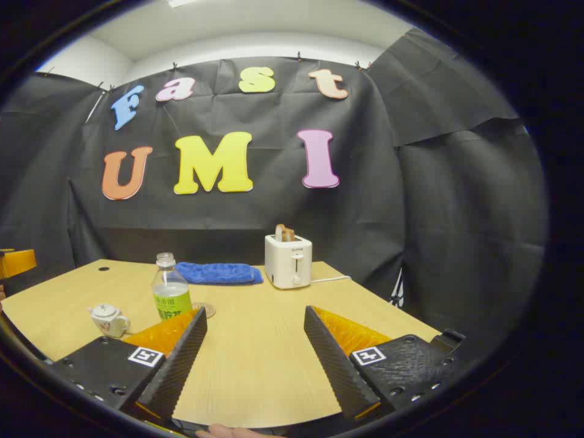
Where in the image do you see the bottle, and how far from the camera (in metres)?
(170,295), 0.230 metres

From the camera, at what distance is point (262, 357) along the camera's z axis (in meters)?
0.258

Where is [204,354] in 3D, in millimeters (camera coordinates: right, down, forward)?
(-142, 277, 243)

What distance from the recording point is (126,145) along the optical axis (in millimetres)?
737

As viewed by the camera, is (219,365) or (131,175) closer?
(219,365)

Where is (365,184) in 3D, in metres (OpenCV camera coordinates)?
(0.328, -0.171, 0.804)

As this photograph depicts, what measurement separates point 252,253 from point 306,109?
0.825 meters

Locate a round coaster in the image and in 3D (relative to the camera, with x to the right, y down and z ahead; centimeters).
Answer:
(210, 311), at (-19.4, 26.4, 40.9)

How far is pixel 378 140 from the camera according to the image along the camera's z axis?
0.778 meters

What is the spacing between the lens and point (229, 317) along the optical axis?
39.3 cm

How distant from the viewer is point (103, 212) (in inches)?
27.64

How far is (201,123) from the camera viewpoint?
776mm

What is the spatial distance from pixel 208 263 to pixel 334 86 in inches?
48.57

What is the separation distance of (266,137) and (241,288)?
2.346 ft

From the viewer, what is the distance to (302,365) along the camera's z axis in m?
0.237

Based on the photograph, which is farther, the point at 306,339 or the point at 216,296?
the point at 216,296

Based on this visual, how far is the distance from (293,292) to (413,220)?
0.560 m

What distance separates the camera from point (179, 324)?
9.9 centimetres

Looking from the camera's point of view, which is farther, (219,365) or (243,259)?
(243,259)
